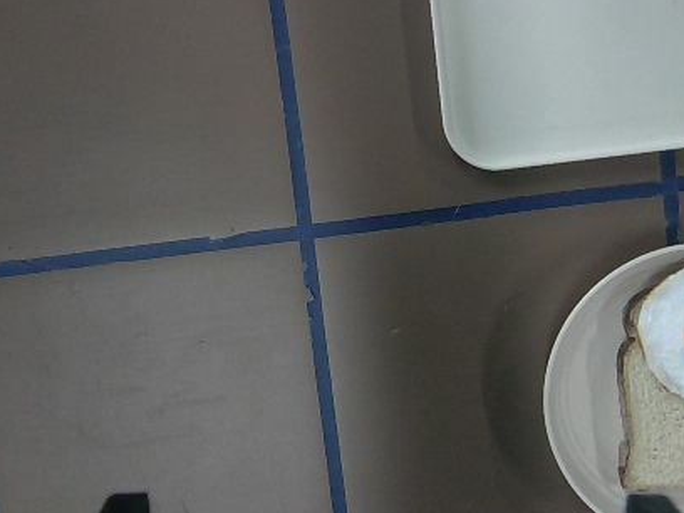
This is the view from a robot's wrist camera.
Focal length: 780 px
For this image, determine the depth of the spot at (401, 84).
[a] 12.5 cm
[b] 25.2 cm
[c] 50.9 cm
Answer:
[c] 50.9 cm
The spot at (547, 15) to the spot at (203, 344), how far?
[a] 10.4 cm
[b] 31.6 cm
[c] 18.1 cm
[d] 55.1 cm
Answer:
[b] 31.6 cm
What distance separates the spot at (143, 88) from the spot at (406, 57)?
[a] 30.5 cm
[b] 53.1 cm
[c] 17.5 cm
Answer:
[c] 17.5 cm
Depth reading at the spot at (357, 223)?
[a] 88.5 cm
[b] 52.0 cm
[c] 150.5 cm
[d] 256.0 cm
Answer:
[b] 52.0 cm
dist the spot at (290, 295) to the spot at (357, 223)?
[a] 6.7 cm
[b] 9.8 cm
Answer:
[a] 6.7 cm
Could you estimate how far the spot at (203, 344) is from the camera?
[a] 186.7 cm
[b] 99.4 cm
[c] 52.9 cm
[d] 28.2 cm
Answer:
[c] 52.9 cm
